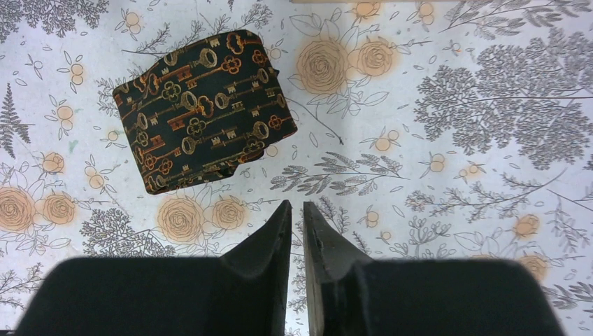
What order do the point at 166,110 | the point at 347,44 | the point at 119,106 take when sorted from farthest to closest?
the point at 347,44 → the point at 119,106 → the point at 166,110

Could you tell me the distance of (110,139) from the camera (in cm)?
24.8

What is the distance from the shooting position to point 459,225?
0.251 m

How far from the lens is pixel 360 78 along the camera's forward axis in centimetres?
23.7

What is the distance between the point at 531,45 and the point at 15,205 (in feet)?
1.450

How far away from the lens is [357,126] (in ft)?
0.793

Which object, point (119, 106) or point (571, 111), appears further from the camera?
point (571, 111)

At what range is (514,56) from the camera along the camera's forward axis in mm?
231

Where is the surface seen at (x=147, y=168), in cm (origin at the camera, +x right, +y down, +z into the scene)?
(-9.6, -0.2, 19.0)

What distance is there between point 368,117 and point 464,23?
0.330 feet

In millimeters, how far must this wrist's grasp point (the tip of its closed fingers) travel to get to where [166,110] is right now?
96

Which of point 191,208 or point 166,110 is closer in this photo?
point 166,110

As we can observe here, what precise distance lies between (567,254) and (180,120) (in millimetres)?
321

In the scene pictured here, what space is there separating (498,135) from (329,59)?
0.486 ft

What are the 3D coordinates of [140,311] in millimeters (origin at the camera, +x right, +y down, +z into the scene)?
(-16, 14, 30)

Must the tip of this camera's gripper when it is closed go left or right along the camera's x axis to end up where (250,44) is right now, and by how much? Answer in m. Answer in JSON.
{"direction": "left", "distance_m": 0.027}

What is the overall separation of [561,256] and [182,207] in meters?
0.323

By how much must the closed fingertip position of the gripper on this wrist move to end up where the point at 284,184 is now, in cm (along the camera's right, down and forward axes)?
(-1.1, -0.8, 10.0)

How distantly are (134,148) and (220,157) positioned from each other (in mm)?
67

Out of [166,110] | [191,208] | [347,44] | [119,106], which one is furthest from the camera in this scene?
[191,208]

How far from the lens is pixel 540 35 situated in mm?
229

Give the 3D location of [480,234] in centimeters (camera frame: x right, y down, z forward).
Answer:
(15.1, 5.3, 25.2)

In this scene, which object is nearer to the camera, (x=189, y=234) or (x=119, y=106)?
(x=119, y=106)

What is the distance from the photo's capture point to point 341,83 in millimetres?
237

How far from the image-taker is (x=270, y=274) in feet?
0.266

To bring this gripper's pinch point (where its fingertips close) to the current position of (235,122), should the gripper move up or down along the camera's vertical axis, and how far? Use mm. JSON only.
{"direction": "up", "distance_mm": 46}

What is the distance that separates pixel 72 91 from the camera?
0.243 metres
